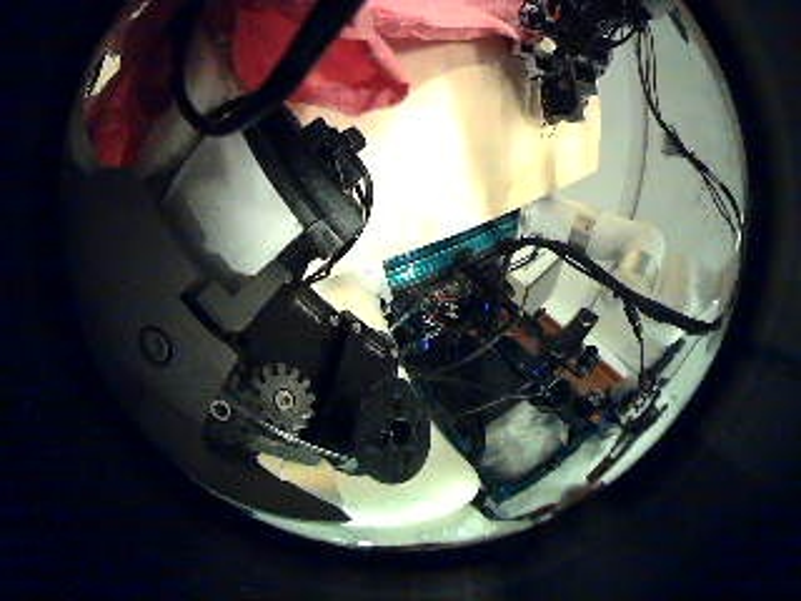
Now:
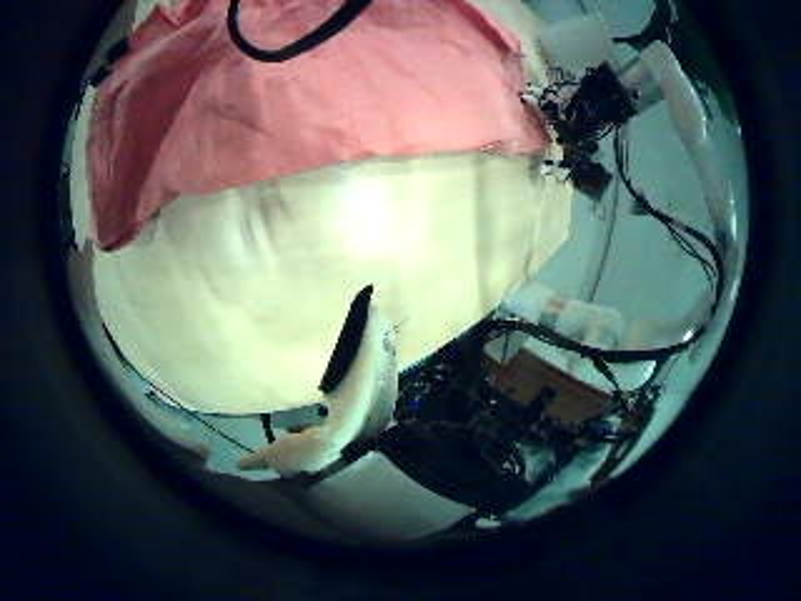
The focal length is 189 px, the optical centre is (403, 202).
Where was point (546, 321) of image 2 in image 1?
[577, 237]
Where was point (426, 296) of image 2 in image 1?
[434, 138]
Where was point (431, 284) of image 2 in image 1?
[440, 123]
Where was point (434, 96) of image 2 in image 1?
out of view
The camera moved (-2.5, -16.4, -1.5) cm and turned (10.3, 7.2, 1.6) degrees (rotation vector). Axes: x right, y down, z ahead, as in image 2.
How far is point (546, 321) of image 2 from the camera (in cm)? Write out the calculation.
Match in image 1: (577, 237)
Lens distortion: too large to triangulate
Estimated depth ≈ 31.7 cm
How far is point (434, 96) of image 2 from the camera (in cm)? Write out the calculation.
Match in image 1: out of view, so can't triangulate
Estimated depth ≈ 18.8 cm
